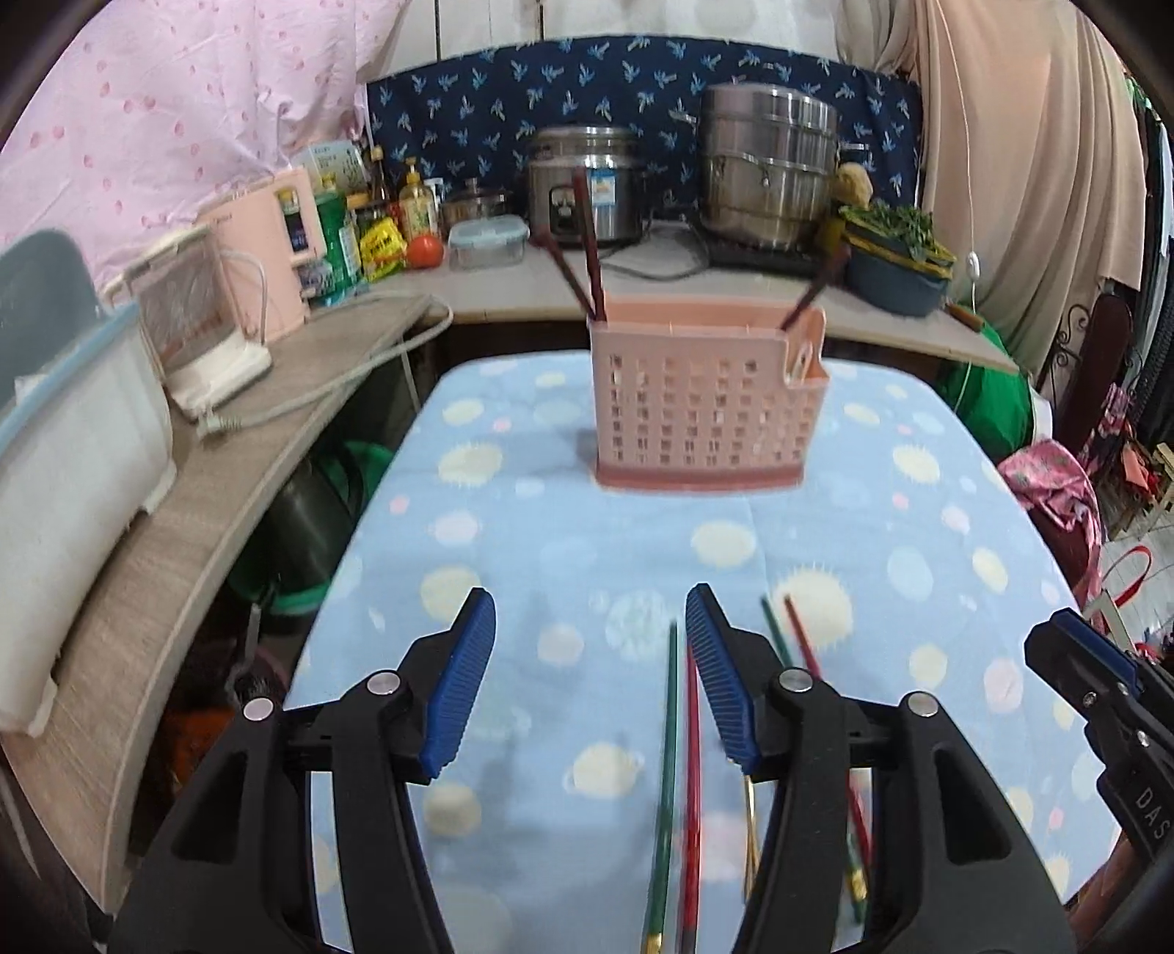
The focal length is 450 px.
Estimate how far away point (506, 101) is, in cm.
80.9
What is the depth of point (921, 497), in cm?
34.5
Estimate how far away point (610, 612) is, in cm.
29.1
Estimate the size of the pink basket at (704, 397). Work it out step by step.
Real span: about 15.6 cm
Opposite edges: (709, 301), (709, 492)
Apparent span = 492 - 301 = 191 px
